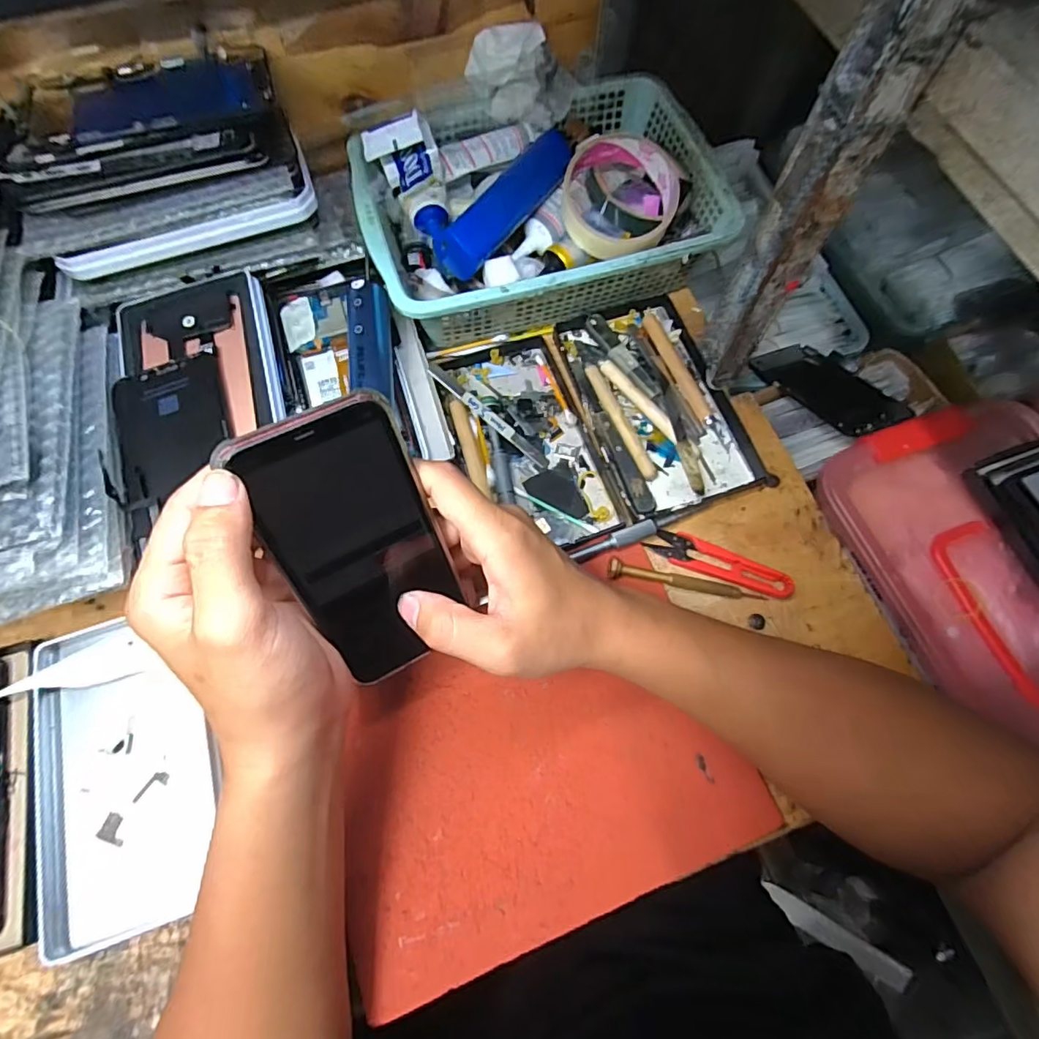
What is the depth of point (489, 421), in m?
0.396
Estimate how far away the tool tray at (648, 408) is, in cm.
41.5
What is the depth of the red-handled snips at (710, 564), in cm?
37.1
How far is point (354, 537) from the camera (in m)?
0.259
